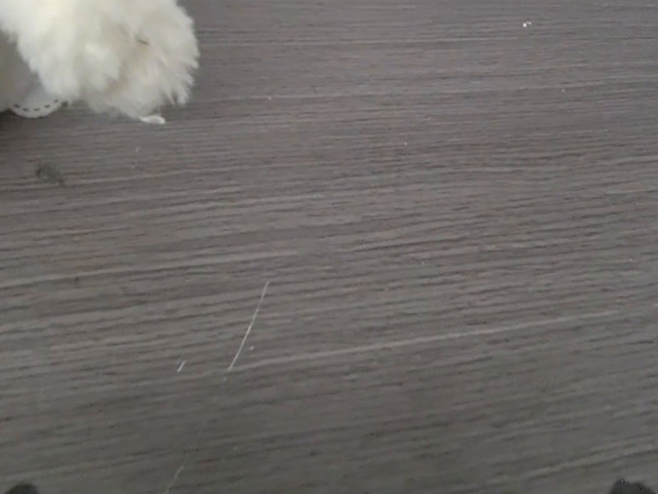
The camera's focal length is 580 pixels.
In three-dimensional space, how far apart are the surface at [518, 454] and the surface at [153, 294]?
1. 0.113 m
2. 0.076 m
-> 1. 0.113 m
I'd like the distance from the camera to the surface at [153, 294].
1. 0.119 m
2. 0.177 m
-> 2. 0.177 m
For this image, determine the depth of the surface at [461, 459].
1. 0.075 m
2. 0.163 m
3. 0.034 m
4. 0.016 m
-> 2. 0.163 m
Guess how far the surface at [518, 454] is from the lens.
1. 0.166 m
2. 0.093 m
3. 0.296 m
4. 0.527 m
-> 1. 0.166 m
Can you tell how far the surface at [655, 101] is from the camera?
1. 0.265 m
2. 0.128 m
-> 1. 0.265 m
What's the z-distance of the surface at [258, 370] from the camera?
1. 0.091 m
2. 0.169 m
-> 2. 0.169 m
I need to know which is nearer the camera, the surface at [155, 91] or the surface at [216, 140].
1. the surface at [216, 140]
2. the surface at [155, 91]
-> 2. the surface at [155, 91]
